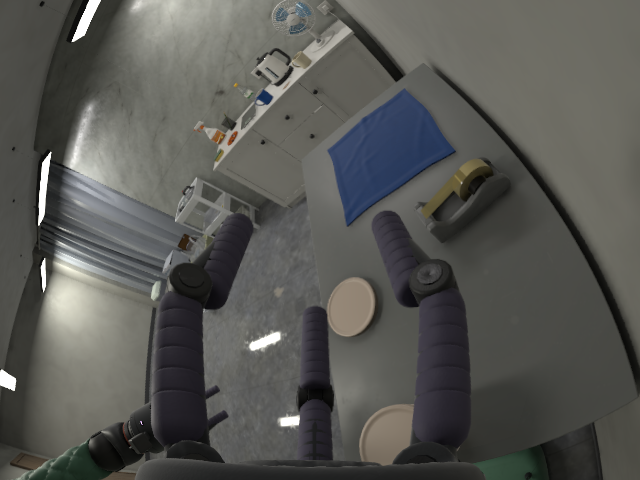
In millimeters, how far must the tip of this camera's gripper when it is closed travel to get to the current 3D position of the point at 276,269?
2307

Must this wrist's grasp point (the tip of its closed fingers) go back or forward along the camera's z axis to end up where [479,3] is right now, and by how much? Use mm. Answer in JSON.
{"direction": "forward", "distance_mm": 35}

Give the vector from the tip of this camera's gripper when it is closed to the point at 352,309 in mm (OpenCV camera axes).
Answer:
(60, 108, 368)

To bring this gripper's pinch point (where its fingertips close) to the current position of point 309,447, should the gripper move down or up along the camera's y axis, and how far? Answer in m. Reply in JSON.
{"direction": "down", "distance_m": 0.063}

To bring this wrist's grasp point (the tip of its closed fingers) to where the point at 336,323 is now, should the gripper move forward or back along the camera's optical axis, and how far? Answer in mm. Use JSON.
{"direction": "forward", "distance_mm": 381}

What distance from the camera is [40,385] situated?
95.64 inches

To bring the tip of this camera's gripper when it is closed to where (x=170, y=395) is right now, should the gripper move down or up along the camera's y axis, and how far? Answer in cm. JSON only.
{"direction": "down", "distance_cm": 2.0}

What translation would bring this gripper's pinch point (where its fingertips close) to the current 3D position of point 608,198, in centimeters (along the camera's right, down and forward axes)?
(25.5, -5.0, 3.1)

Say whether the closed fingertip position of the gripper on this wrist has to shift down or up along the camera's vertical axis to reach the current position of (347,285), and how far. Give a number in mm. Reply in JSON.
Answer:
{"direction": "down", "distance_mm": 70}

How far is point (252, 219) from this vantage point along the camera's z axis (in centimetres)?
282.9

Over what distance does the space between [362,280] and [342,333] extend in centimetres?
10.1

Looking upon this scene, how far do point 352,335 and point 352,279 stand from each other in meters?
0.103

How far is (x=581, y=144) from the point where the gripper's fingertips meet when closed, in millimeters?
251

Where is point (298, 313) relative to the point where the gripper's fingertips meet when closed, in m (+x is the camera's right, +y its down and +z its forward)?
(-0.150, 0.510, 1.883)

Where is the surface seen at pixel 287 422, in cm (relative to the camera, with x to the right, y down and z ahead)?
(-22.1, 123.9, 168.3)

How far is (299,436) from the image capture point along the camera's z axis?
0.098 m

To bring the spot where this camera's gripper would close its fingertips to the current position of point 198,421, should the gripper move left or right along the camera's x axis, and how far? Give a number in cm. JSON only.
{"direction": "left", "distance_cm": 2.4}

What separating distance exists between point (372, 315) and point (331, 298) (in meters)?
0.103

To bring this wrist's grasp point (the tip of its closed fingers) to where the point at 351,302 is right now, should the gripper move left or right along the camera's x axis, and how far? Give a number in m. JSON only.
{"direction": "right", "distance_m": 0.059}

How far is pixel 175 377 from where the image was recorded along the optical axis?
56 millimetres
